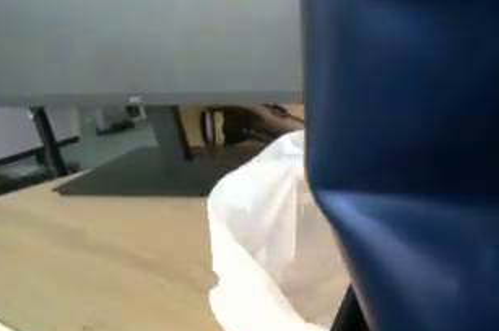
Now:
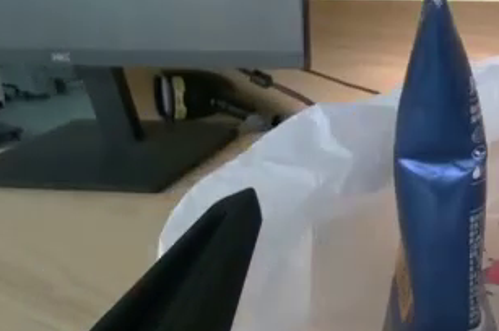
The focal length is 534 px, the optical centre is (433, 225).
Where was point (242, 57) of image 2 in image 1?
[262, 96]
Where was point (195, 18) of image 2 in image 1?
[230, 69]
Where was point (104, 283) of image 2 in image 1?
[165, 251]
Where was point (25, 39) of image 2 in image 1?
[111, 88]
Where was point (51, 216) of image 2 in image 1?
[127, 212]
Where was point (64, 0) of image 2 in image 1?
[139, 60]
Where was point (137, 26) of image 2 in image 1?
[189, 76]
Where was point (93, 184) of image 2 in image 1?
[156, 190]
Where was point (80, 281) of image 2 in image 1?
[149, 250]
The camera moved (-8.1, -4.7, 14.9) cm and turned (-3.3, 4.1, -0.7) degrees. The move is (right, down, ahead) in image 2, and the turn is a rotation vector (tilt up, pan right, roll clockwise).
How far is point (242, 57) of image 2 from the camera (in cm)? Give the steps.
In image 1: (262, 96)
Lens distortion: small
Without the rotation = (262, 96) rotated by (3.3, -4.1, 0.7) degrees = (217, 57)
Disparity in x = 217 - 242 = -25 px
Pixels from centre = 217 - 433 = -216 px
Depth = (focal length × move right - pixels from centre × move ahead) / disparity = (534 × (-8.1) - (-216) × 14.9) / (-25) = (-4325.4 - (-3218.4)) / (-25) = -1107 / (-25) = 44.3 cm
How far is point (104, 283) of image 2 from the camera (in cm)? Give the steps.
In image 1: (165, 251)
Lens distortion: small
Without the rotation = (165, 251) rotated by (3.3, -4.1, 0.7) degrees = (115, 217)
Disparity in y = 217 - 283 = -66 px
Pixels from centre = 217 - 225 = -8 px
Depth = (focal length × move down - pixels from centre × move ahead) / disparity = (534 × (-4.7) - (-8) × 14.9) / (-66) = (-2509.8 - (-119.2)) / (-66) = -2390.6 / (-66) = 36.2 cm
